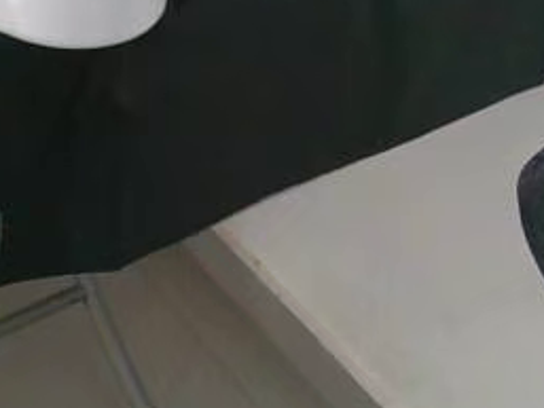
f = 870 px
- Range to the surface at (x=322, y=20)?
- The camera is 30.3 centimeters from the surface at (x=322, y=20).
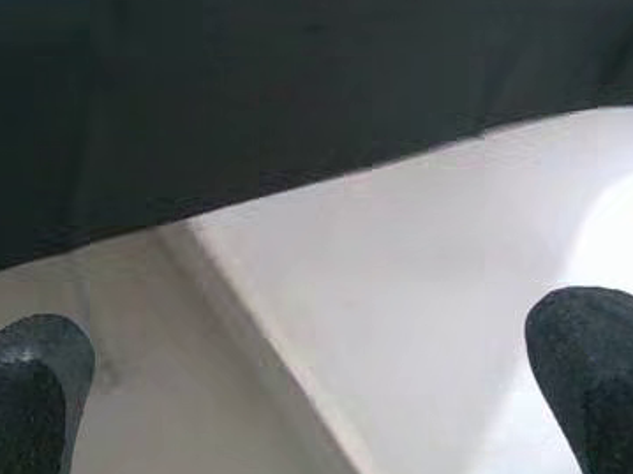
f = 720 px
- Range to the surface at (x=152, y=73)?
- The camera is 20.5 centimeters from the surface at (x=152, y=73).
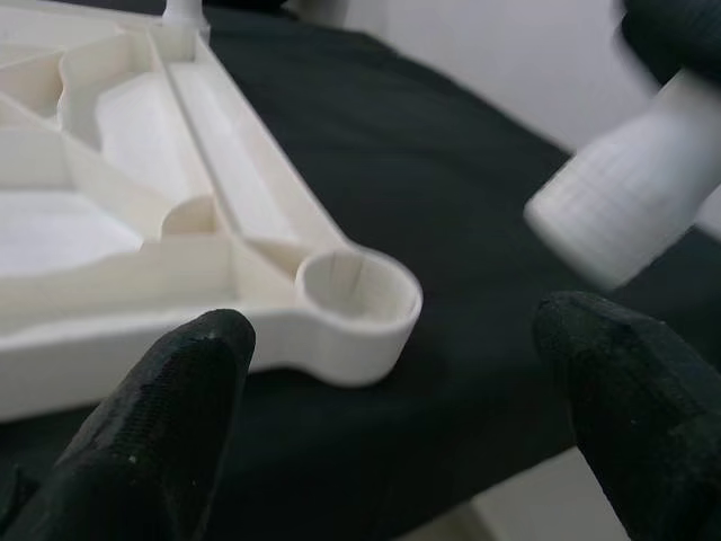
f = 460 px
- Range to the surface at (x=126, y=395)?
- The camera is 6.7 centimeters from the surface at (x=126, y=395).
